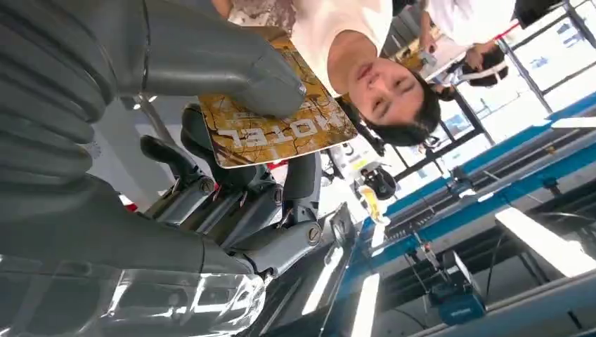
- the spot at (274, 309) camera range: 4.86 m
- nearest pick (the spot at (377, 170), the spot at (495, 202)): The spot at (377, 170)
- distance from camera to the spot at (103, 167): 1.41 m
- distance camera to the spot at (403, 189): 5.79 m
